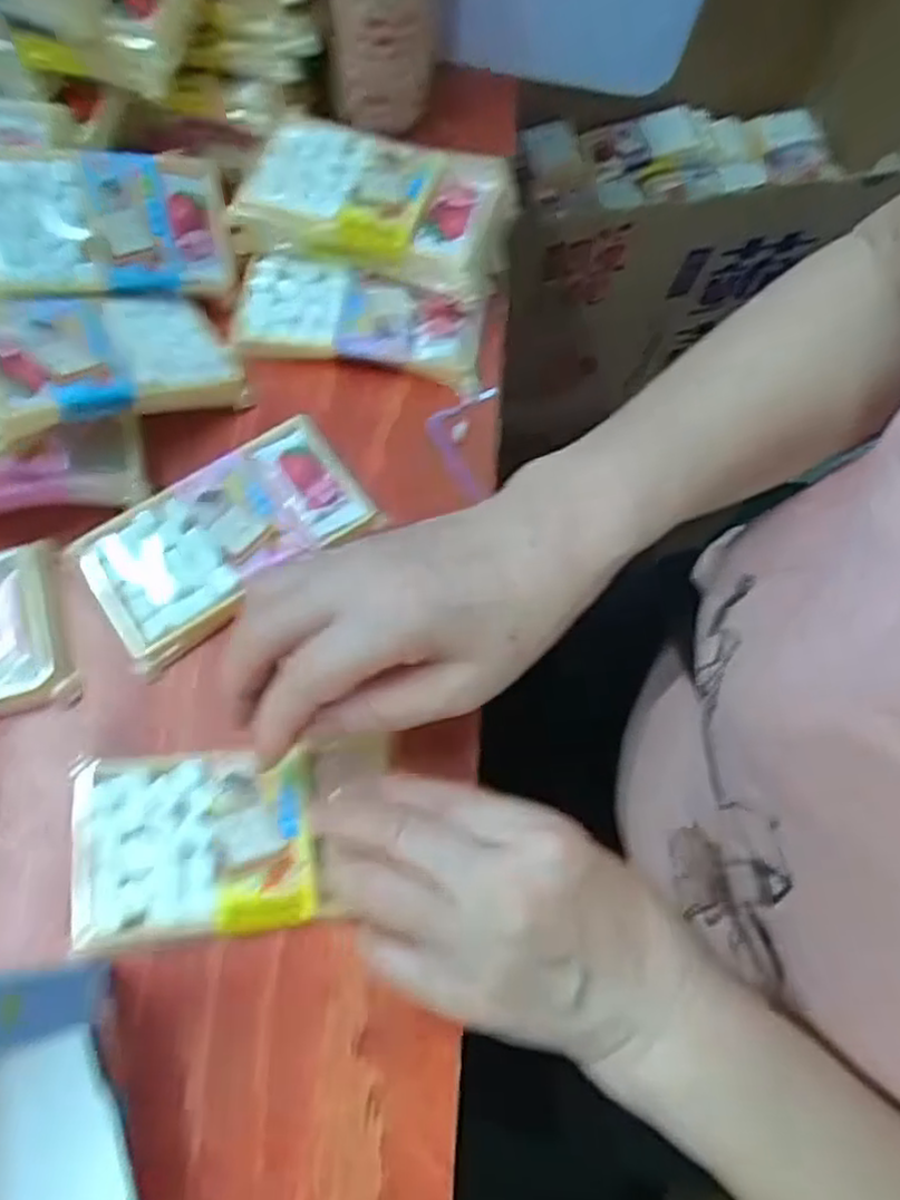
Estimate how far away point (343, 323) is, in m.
0.417
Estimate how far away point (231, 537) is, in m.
0.372
